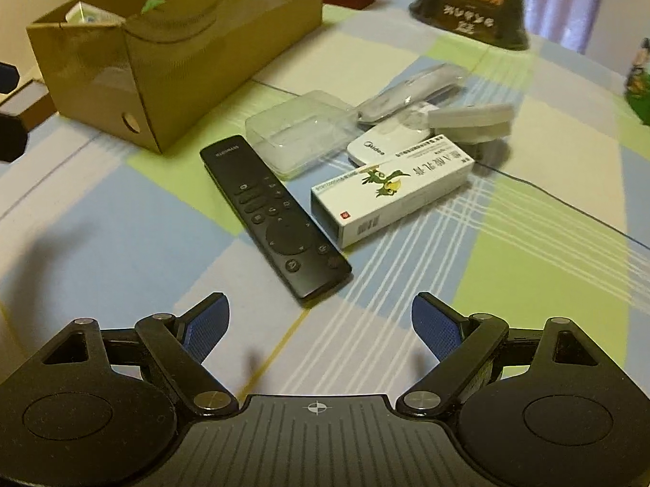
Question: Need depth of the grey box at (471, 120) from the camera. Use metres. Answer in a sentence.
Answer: In camera coordinates, the grey box at (471, 120) has a depth of 0.256 m.

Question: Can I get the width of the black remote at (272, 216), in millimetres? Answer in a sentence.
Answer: The physical width of the black remote at (272, 216) comes out to 38 mm.

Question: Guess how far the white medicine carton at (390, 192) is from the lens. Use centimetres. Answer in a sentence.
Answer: Along the camera's viewing axis, the white medicine carton at (390, 192) is 23.4 cm out.

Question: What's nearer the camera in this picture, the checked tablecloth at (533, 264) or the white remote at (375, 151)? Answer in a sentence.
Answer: Of the checked tablecloth at (533, 264) and the white remote at (375, 151), the camera is closer to the checked tablecloth.

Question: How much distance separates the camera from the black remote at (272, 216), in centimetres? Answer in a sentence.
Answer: From the lens, the black remote at (272, 216) is about 23.5 cm away.

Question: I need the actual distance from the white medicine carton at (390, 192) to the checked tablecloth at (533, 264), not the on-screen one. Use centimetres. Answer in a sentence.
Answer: The segment joining the white medicine carton at (390, 192) and the checked tablecloth at (533, 264) has a length of 12.1 cm.

